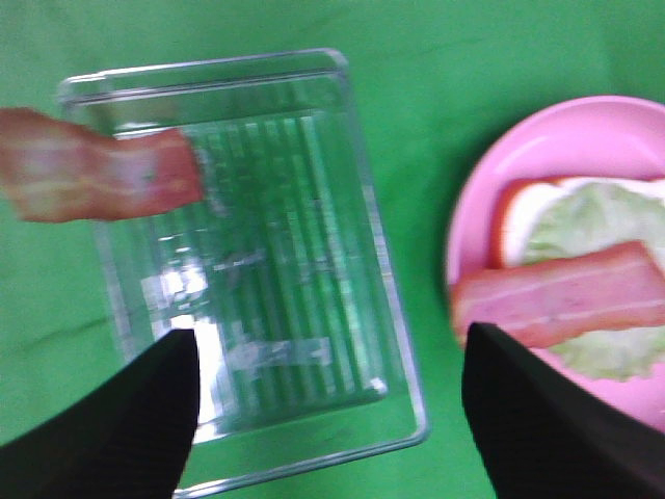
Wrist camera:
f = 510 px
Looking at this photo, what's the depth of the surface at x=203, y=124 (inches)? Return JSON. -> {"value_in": 11.2}
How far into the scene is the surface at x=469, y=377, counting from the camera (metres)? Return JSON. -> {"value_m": 0.117}
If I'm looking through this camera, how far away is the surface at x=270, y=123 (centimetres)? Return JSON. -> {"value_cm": 29.1}
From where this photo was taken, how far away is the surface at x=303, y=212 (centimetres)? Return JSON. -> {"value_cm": 29.2}
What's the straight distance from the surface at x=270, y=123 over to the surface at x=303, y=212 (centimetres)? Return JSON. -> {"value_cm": 5.4}
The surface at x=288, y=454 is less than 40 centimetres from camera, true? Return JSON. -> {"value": true}
